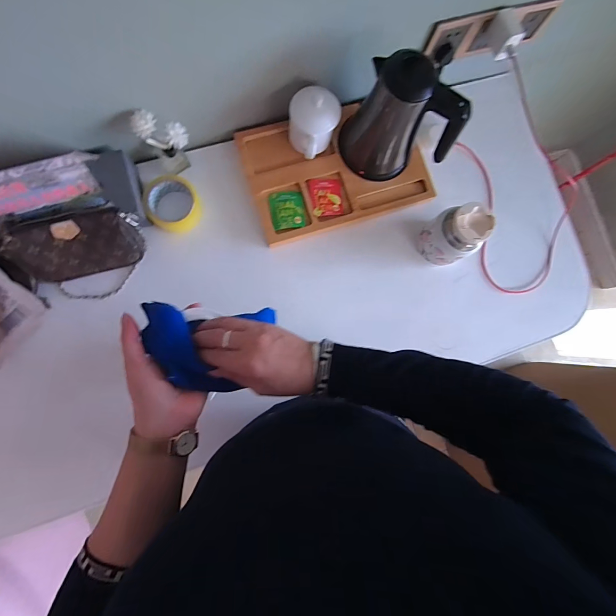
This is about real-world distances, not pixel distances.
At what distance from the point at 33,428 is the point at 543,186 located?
3.683 feet

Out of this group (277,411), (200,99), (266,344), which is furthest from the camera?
(200,99)

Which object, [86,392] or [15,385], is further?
[86,392]

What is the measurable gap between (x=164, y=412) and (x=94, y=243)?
383 millimetres

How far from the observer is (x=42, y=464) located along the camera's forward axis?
23.98 inches

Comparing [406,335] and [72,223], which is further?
[406,335]

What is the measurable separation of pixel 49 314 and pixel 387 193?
2.181ft

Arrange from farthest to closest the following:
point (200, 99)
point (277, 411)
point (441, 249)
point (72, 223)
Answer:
point (200, 99) > point (441, 249) > point (72, 223) > point (277, 411)

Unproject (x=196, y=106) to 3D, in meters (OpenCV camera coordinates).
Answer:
(-0.244, -0.440, 0.726)

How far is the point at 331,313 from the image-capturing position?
2.150ft

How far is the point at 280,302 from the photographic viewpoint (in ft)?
2.151

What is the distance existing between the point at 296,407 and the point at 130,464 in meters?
0.203

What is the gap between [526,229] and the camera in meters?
0.755

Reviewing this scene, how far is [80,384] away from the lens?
2.059 ft

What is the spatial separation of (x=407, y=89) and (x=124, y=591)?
2.408 feet

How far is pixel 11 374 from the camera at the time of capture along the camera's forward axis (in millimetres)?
562

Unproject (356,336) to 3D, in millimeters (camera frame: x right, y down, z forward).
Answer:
(96, 56, 655)

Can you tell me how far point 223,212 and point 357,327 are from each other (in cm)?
34.0

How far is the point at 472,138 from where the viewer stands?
2.581ft

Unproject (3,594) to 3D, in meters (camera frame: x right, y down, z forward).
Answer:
(-0.585, 0.551, 0.640)

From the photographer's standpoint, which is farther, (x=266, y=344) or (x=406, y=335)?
(x=406, y=335)

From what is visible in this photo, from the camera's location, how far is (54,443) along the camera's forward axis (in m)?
0.617

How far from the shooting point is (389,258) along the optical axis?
66.0 centimetres
